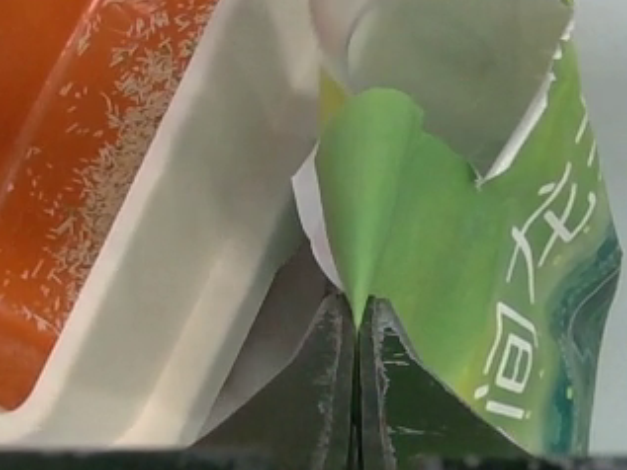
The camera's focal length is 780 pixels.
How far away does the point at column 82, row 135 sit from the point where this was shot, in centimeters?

53.3 cm

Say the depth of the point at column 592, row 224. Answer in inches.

10.1 in

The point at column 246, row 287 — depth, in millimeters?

355 mm

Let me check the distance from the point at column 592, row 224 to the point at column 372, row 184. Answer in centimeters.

13.4 cm

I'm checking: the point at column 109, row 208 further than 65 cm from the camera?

No

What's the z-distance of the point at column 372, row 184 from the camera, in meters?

0.152 m

